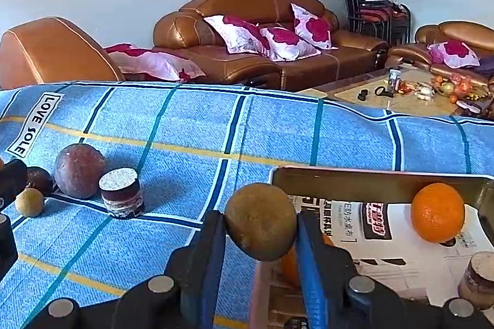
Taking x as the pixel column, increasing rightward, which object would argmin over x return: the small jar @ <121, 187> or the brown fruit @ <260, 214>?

The small jar

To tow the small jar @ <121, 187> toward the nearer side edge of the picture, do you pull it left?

Yes

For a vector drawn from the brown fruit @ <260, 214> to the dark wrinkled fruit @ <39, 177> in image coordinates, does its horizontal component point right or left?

Left

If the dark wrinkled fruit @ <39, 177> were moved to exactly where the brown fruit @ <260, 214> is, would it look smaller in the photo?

No

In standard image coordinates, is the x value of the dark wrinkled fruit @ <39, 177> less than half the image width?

Yes

